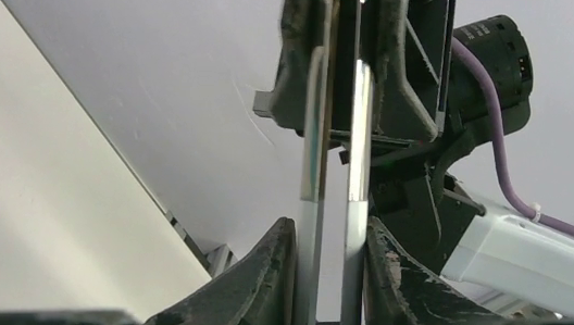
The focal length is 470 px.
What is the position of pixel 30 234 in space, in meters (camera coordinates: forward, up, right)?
(0.368, -0.054, -0.189)

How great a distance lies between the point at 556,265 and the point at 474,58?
161 mm

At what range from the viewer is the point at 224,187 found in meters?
0.650

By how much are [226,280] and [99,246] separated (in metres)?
0.373

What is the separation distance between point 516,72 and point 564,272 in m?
0.150

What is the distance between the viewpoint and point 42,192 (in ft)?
1.325

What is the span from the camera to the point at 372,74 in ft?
0.395

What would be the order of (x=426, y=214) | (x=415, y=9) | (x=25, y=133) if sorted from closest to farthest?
(x=415, y=9) → (x=426, y=214) → (x=25, y=133)

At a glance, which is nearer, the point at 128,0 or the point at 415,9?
the point at 415,9

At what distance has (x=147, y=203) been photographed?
546mm

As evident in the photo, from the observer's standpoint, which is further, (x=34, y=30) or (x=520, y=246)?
(x=34, y=30)

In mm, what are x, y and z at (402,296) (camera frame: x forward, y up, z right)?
(82, -24, 21)

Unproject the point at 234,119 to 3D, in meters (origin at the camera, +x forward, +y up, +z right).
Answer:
(0.619, 0.056, -0.066)

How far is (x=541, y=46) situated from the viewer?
1.853ft

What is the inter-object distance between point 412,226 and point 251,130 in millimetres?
383

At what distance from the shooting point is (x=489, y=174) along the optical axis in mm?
610

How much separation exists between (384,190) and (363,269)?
0.501 ft

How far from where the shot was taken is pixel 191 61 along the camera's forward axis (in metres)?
0.598

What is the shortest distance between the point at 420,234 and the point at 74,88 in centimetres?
49.9

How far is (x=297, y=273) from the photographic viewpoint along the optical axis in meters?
0.114

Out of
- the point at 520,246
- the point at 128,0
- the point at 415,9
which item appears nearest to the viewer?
the point at 415,9

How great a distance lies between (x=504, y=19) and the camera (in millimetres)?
262

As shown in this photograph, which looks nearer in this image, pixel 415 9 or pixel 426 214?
pixel 415 9
